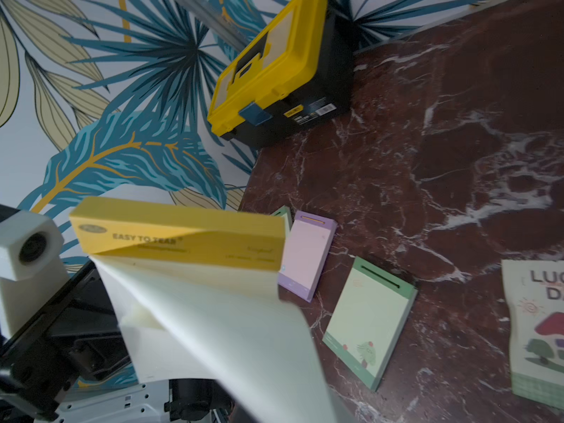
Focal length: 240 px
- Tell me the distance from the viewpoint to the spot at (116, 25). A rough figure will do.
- around 52 cm
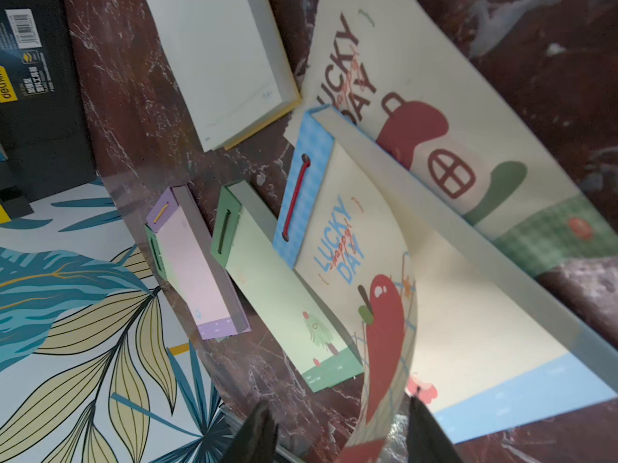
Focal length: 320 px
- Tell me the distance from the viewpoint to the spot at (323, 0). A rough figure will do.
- around 13 cm
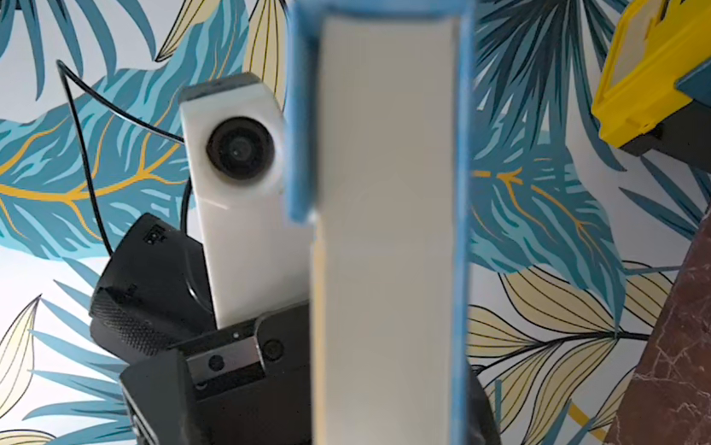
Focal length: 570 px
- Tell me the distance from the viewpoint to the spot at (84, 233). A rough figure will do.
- around 75 cm
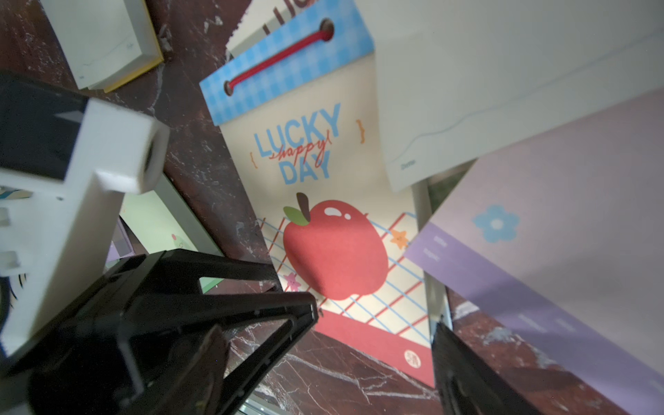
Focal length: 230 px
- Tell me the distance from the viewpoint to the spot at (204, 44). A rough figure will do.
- around 13 cm
